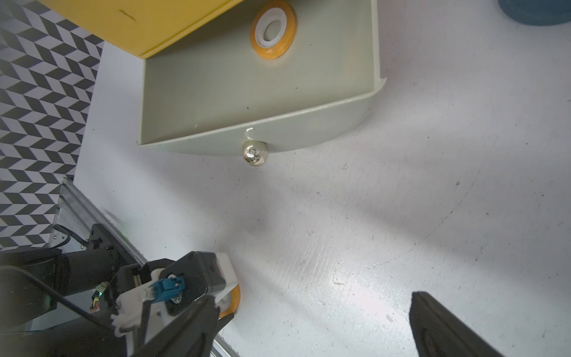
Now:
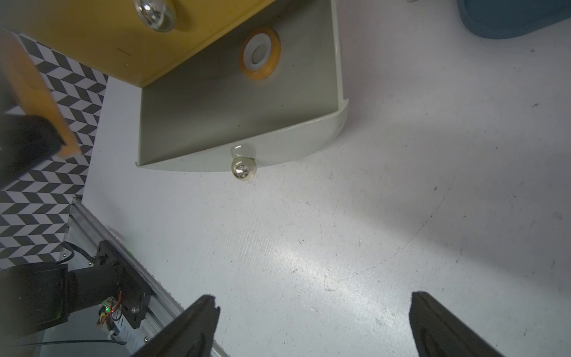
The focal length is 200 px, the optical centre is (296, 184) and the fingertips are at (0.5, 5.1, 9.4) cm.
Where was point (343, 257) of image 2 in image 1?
[354, 251]
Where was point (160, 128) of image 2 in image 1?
[163, 104]
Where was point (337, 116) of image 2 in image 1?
[371, 97]
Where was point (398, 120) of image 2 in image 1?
[421, 110]
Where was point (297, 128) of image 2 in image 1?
[323, 109]
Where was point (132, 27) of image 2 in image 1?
out of view
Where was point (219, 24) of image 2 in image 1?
out of view
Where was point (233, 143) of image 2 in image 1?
[246, 124]
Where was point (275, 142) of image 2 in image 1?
[295, 126]
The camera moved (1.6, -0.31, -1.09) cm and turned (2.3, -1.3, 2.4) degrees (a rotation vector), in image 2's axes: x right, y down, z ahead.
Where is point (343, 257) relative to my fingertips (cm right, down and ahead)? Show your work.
Match in image 1: (354, 251)
Lens distortion: small
With the camera's turn undone = (354, 251) rotated by (-2.3, 1.3, -2.4) degrees = (363, 258)
Disparity in x = 363 - 343 = 20 px
Pixels from centre = 363 - 296 = 67 px
Depth = (focal length * move right - pixels from centre * move ahead) / disparity = (200 * 1.6 - 67 * (-1.09)) / 20 = (320 - (-73.03)) / 20 = 393.03 / 20 = 19.7 cm
Right of the camera ~ 4.6 cm
Down from the camera ~ 6.6 cm
From the fingertips = (right, down, depth) - fingertips = (4.6, 6.6, 19.7) - (0.5, 5.1, 9.4) = (4.1, 1.5, 10.3) cm
Is that point where the fingertips would close? no
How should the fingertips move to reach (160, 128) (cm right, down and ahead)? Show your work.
Match in image 1: (163, 104)
Lens distortion: small
With the camera's turn undone = (163, 104) rotated by (-2.3, 1.3, -2.4) degrees = (168, 120)
Disparity in x = 168 - 160 = 8 px, too small to triangulate
Depth by eye ~ 21.7 cm
Right of the camera ~ -14.9 cm
Down from the camera ~ -5.8 cm
From the fingertips = (right, down, depth) - fingertips = (-14.9, -5.8, 21.7) - (0.5, 5.1, 9.4) = (-15.4, -10.9, 12.3) cm
Is that point where the fingertips would close? no
